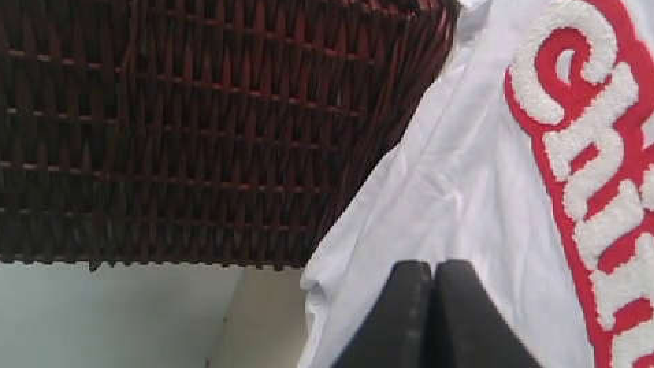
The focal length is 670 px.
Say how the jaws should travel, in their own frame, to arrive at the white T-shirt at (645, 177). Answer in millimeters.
right by 91 millimeters / down by 45 millimeters / forward by 157 millimeters
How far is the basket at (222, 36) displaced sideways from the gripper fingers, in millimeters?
left by 131 millimeters
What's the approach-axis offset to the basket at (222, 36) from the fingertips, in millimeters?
332 millimeters
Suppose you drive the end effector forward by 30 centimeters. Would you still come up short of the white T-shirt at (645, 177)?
no
